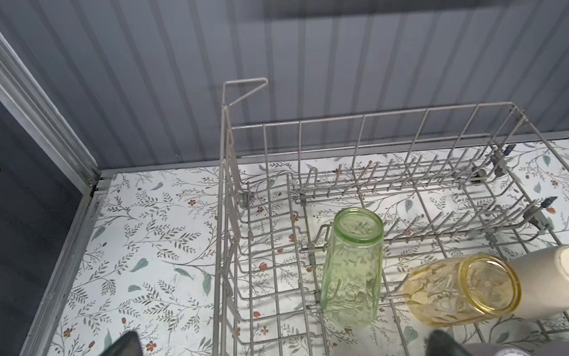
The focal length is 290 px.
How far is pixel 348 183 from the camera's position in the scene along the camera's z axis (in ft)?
1.99

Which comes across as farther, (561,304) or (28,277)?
(28,277)

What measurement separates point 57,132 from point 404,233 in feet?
2.29

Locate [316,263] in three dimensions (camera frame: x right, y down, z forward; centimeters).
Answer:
(5.5, 14.0, 49.2)

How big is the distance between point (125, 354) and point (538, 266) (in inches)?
18.17

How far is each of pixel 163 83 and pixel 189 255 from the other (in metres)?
0.30

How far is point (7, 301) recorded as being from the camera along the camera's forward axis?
17.90 inches

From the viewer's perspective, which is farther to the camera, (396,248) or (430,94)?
(430,94)

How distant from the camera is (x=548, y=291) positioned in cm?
34.8

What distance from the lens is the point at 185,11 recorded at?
0.45 meters

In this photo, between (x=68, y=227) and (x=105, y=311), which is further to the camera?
(x=68, y=227)

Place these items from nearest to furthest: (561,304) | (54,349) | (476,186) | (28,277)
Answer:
1. (561,304)
2. (54,349)
3. (28,277)
4. (476,186)

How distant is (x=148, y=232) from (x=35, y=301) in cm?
22.0

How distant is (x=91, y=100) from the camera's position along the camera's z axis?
0.55m

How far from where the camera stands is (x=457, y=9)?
0.48 m

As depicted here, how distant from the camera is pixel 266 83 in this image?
1.798ft

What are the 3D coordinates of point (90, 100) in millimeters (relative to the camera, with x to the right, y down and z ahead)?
(-369, -137, 546)

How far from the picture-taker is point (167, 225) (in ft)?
1.82

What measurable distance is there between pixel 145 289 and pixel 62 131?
0.35 m

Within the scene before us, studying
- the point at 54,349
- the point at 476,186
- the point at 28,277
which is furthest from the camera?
the point at 476,186

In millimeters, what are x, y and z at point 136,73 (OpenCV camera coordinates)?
(-265, -174, 516)

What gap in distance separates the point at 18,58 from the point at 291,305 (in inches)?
23.24

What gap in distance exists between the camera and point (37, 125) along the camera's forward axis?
532 millimetres
